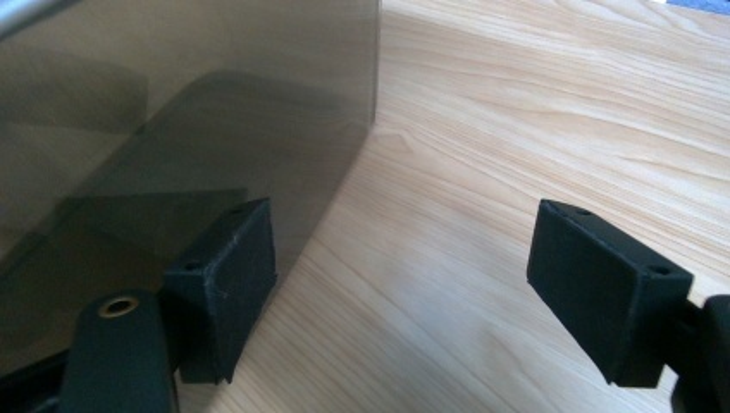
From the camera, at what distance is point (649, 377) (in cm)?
7.1

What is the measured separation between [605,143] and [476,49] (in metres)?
0.09

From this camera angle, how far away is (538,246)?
10.0 centimetres

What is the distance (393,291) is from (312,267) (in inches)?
1.33

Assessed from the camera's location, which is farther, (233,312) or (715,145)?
(715,145)

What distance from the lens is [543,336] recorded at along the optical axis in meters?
0.13

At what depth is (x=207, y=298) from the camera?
2.60 inches

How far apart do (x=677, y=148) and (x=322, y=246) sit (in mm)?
166

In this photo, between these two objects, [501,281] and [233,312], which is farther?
[501,281]

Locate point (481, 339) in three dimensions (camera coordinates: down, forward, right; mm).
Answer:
(46, 129, 41)

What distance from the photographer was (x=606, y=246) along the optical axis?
0.07 meters

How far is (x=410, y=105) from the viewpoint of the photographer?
0.20m

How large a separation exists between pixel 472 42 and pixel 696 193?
140 mm

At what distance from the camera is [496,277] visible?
142 millimetres

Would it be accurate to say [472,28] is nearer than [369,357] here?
No

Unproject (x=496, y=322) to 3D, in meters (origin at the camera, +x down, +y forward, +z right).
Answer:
(0.041, 0.132, 0.047)

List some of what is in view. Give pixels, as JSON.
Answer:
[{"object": "box wall", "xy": [173, 104]}]

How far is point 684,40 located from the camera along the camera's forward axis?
0.21m
